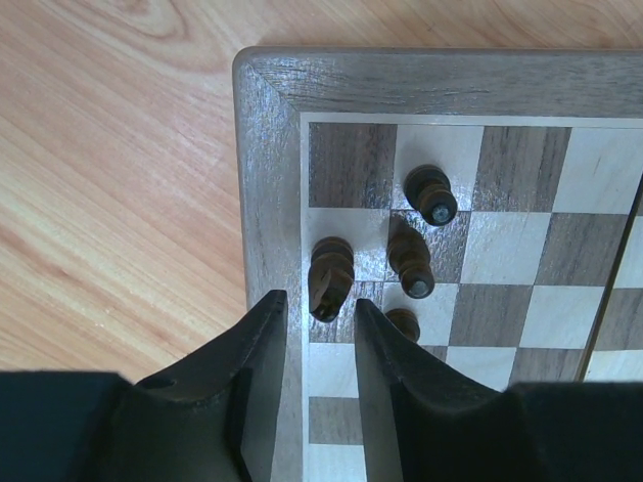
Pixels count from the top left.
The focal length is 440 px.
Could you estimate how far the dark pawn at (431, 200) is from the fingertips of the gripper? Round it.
2 inches.
